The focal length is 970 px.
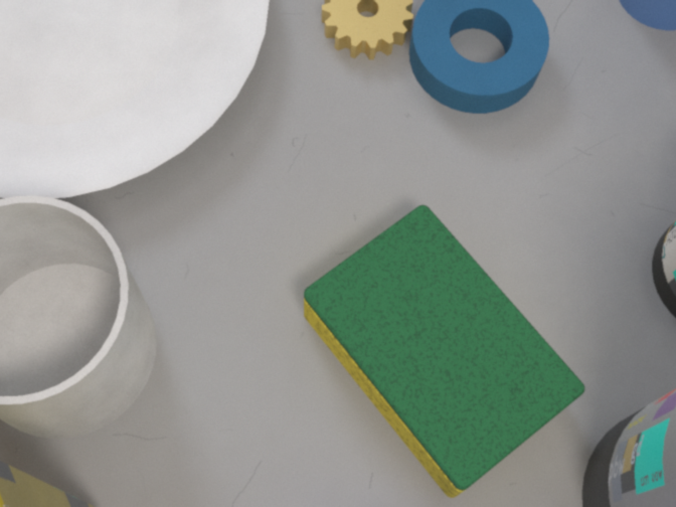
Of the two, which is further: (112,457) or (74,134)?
(74,134)

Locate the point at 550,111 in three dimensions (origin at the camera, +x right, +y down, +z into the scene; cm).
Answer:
(10.9, -7.3, 50.1)

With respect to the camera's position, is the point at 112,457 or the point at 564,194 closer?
the point at 112,457

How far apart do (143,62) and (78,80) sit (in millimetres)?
34

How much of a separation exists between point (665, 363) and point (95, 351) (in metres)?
0.265

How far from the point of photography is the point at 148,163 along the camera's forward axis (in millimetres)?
462

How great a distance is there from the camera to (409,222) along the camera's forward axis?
1.440 feet

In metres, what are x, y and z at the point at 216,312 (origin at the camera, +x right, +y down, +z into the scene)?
(-0.057, 0.028, 0.458)

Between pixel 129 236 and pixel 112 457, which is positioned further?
pixel 129 236

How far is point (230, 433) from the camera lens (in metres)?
0.439

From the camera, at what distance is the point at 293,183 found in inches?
18.99

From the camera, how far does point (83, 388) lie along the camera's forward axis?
0.376 meters

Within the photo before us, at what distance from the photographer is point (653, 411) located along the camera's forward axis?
1.231 ft

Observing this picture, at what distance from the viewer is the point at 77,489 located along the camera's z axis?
428mm

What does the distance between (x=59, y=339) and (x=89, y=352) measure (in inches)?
0.60

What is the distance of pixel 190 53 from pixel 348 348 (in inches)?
7.15

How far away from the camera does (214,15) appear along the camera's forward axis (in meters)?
0.501

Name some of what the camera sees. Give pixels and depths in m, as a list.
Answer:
- gear [367,29]: 0.500 m
- mug [30,314]: 0.450 m
- sponge [439,349]: 0.419 m
